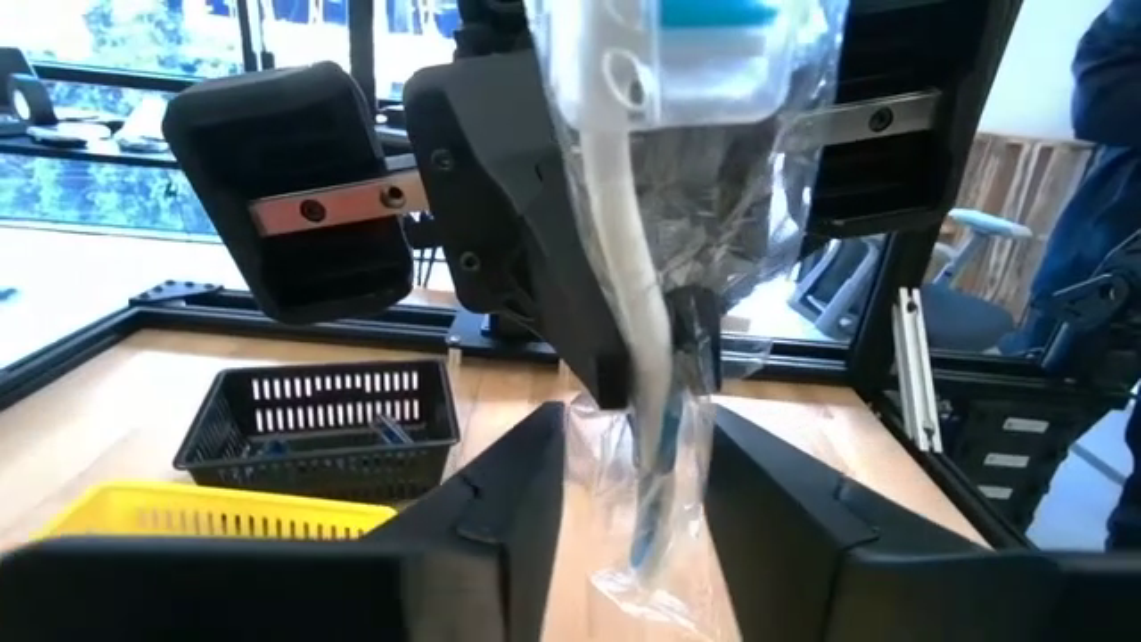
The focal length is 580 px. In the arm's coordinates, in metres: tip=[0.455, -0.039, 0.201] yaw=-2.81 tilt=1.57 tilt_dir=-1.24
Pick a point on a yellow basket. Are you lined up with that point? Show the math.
Yellow basket: at (125, 507)
Where the gripper would land if lowered straight down: below the image
Offset right in the image ≈ -0.220 m
Offset up in the image ≈ 0.140 m
Image right, in the arm's axes = (cos(yaw), sin(yaw)) = (cos(-2.81), sin(-2.81)) = (-0.946, -0.326)
Image up, in the arm's axes = (-sin(yaw), cos(yaw)) = (0.326, -0.946)
Move = offset right * image right + offset up * image up = -0.220 * (-0.946, -0.326) + 0.140 * (0.326, -0.946) = (0.254, -0.061) m
New position = tip + move = (0.455, -0.039) + (0.254, -0.061) = (0.709, -0.100) m
Length of the move = sqrt(0.254^2 + (-0.061)^2) = 0.261 m
Lined up (within 0.02 m)? 0.261 >= 0.02, so no
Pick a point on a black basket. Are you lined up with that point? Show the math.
Black basket: at (291, 436)
Where the gripper would land if lowered straight down: below the image
Offset right in the image ≈ -0.198 m
Offset up in the image ≈ 0.267 m
Image right, in the arm's axes = (cos(yaw), sin(yaw)) = (cos(-2.81), sin(-2.81)) = (-0.946, -0.326)
Image up, in the arm's axes = (-sin(yaw), cos(yaw)) = (0.326, -0.946)
Move = offset right * image right + offset up * image up = -0.198 * (-0.946, -0.326) + 0.267 * (0.326, -0.946) = (0.274, -0.188) m
New position = tip + move = (0.455, -0.039) + (0.274, -0.188) = (0.729, -0.227) m
Length of the move = sqrt(0.274^2 + (-0.188)^2) = 0.332 m
Lined up (within 0.02 m)? 0.332 >= 0.02, so no
